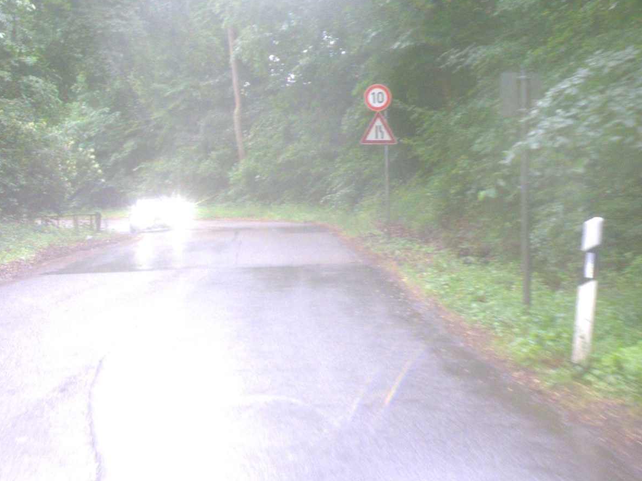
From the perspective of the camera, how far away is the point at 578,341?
1475 centimetres

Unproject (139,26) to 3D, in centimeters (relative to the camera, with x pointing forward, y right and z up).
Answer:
(6318, -615, 719)

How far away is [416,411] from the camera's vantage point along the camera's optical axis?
12124mm

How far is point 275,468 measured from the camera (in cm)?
978

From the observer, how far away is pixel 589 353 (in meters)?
14.5

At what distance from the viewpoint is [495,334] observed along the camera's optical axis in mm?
17467

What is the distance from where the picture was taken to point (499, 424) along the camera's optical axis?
452 inches

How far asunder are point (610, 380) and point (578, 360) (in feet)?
5.91

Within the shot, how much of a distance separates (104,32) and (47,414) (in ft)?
170

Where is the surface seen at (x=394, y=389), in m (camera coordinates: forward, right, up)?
(13.60, 0.53, -1.08)

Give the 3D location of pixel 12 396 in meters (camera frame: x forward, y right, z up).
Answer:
(13.17, -2.17, -1.09)

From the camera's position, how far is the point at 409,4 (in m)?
45.9

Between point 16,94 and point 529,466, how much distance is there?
47.0 m

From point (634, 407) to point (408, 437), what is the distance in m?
1.96

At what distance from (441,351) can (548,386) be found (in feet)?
9.26

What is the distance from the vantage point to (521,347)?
15893mm

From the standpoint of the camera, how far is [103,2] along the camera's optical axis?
210 feet

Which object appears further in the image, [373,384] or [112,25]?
[112,25]

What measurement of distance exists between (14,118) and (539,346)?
40.7 meters

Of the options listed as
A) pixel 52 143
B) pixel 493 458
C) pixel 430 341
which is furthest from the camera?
pixel 52 143

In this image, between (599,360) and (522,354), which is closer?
(599,360)

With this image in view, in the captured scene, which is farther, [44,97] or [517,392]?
[44,97]

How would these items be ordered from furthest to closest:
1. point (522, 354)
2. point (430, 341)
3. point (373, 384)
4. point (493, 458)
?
point (430, 341) > point (522, 354) > point (373, 384) > point (493, 458)
